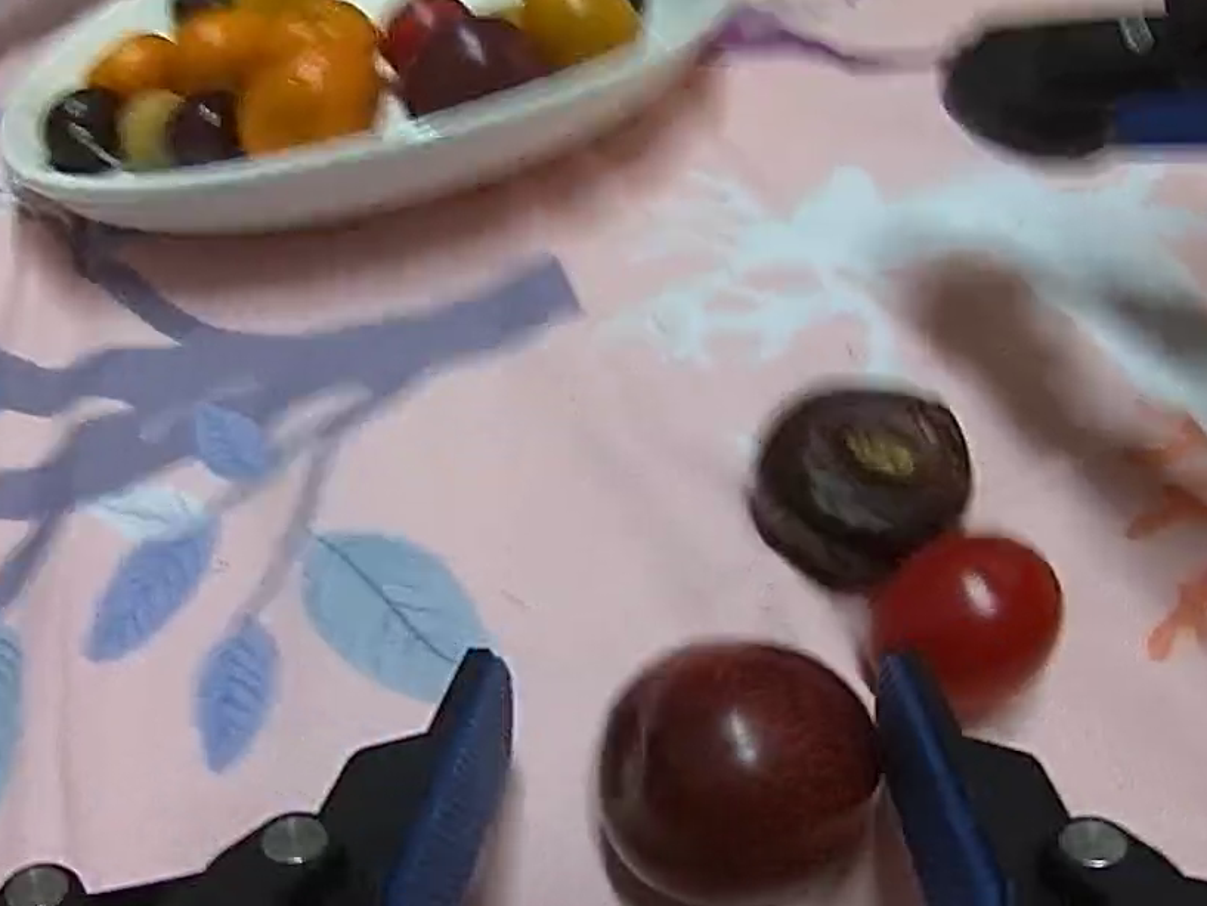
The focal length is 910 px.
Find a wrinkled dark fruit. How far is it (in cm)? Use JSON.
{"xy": [864, 485], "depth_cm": 15.2}
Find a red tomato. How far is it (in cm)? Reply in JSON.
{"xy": [965, 621], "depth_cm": 12.8}
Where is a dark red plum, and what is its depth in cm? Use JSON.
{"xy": [739, 795], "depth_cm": 10.5}
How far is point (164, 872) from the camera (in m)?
0.114
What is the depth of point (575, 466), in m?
0.175
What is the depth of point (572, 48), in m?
0.237
